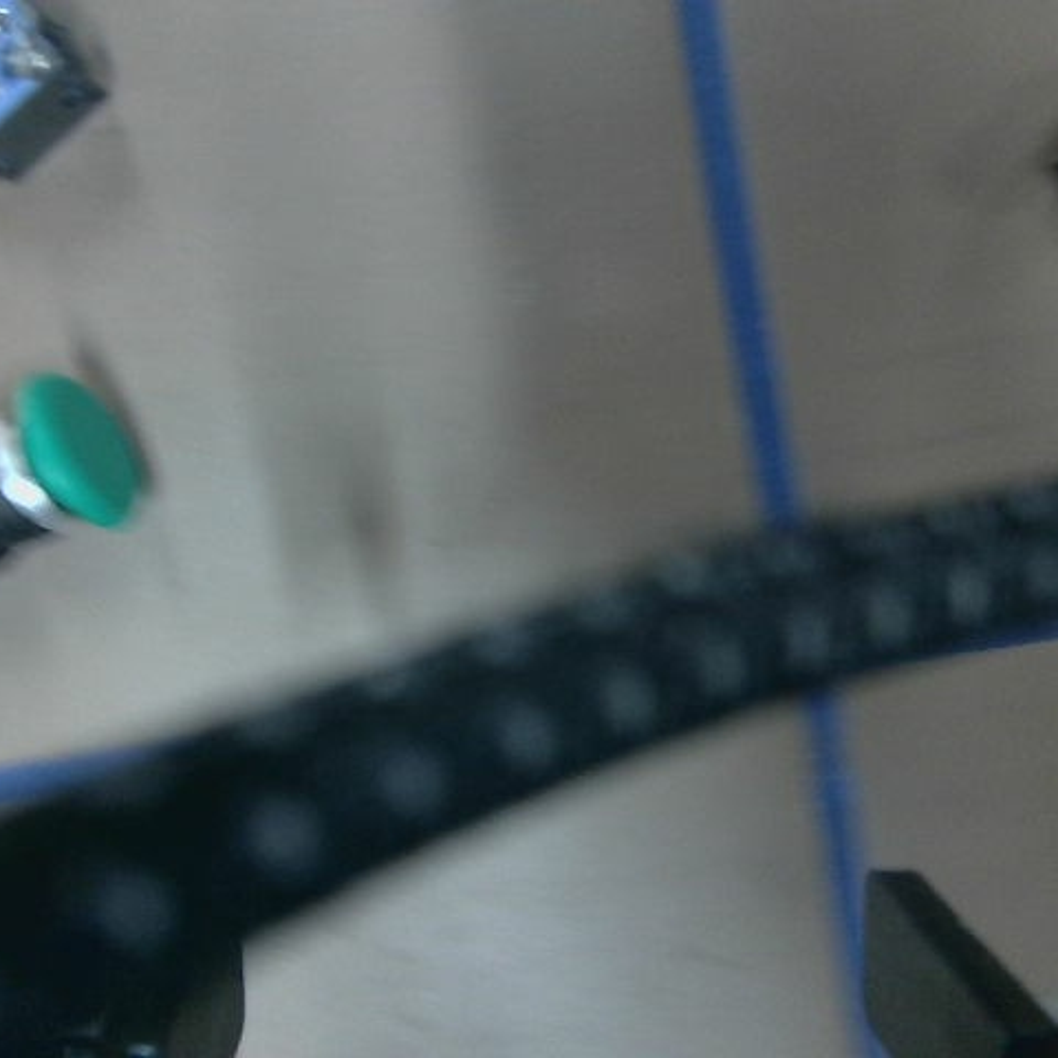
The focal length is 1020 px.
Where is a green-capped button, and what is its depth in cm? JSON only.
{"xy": [78, 450], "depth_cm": 23.4}
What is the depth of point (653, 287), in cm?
24.9
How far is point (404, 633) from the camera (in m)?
0.263
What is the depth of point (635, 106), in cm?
24.3
